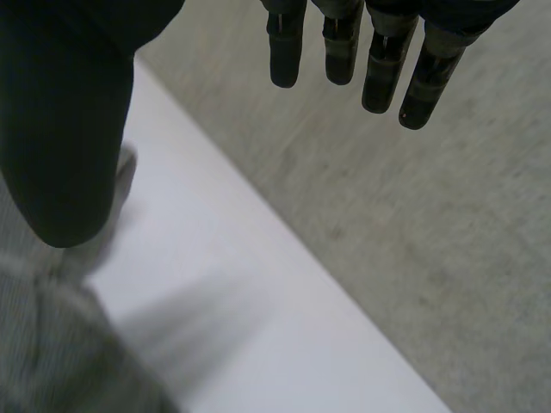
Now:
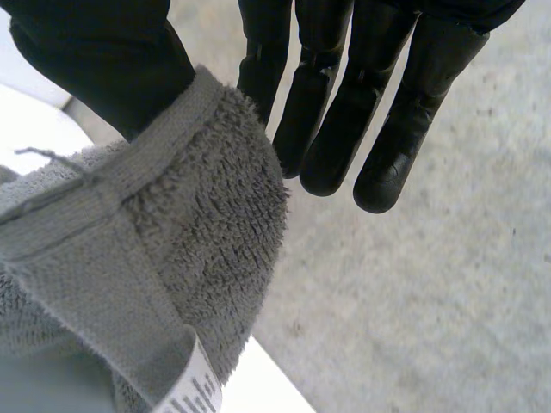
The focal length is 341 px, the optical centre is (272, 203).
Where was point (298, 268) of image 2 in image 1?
[339, 179]
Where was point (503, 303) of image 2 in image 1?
[538, 210]
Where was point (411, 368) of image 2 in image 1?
[440, 267]
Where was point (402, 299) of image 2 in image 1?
[437, 207]
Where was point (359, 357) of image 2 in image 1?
[393, 257]
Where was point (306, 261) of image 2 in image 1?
[347, 172]
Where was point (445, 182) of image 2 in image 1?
[493, 91]
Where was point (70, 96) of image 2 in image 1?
hidden
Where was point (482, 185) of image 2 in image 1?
[534, 92]
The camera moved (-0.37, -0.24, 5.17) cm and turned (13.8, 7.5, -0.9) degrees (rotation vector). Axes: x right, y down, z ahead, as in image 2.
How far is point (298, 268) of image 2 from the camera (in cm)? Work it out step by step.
In image 1: (339, 179)
Lens distortion: small
Corrected for the turn = (339, 179) rotated by (-13.8, -7.5, 0.9) degrees = (294, 262)
Parallax in y = 262 - 268 = -6 px, too small to triangulate
Estimated depth ~ 62.8 cm
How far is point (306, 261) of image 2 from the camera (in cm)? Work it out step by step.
In image 1: (347, 172)
Lens distortion: small
Corrected for the turn = (347, 172) rotated by (-13.8, -7.5, 0.9) degrees = (301, 255)
Parallax in y = 255 - 261 = -6 px, too small to triangulate
Estimated depth ~ 62.4 cm
